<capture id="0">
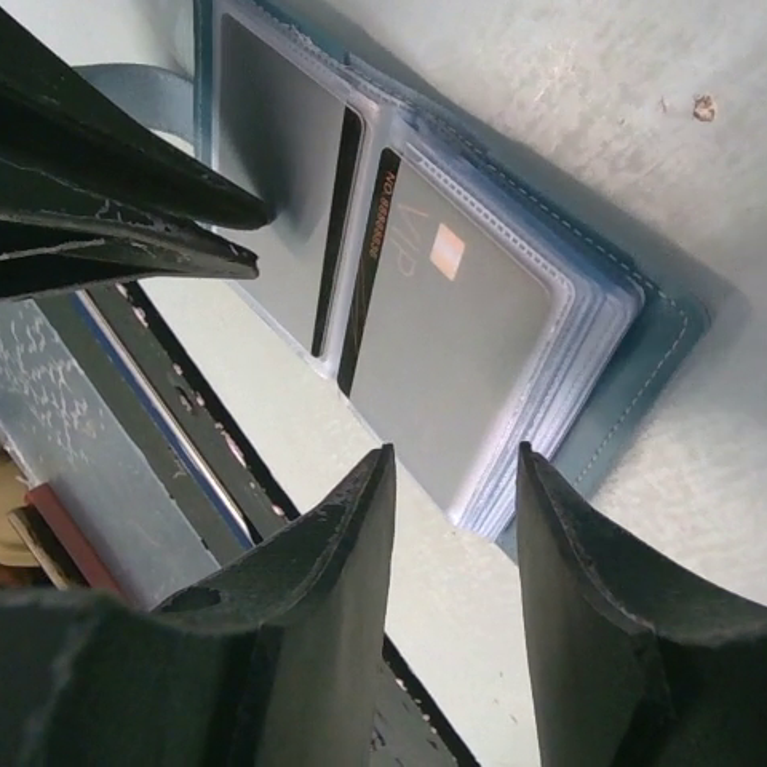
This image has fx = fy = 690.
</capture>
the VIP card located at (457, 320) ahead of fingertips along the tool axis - 1.2 inches
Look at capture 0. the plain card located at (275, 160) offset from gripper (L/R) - left: 2.0 inches
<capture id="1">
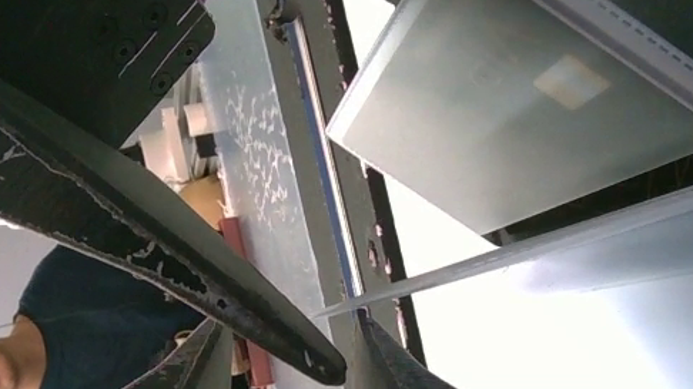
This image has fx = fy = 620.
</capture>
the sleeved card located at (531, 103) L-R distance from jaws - right: 1.7 inches
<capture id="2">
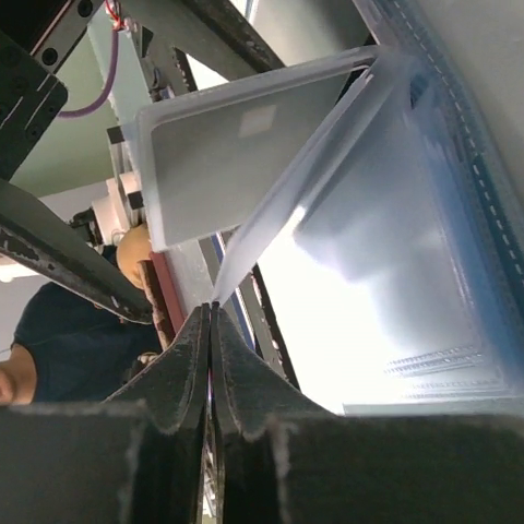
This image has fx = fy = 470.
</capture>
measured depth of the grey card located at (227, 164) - 4.9 inches
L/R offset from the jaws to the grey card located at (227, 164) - right: 0.2 inches
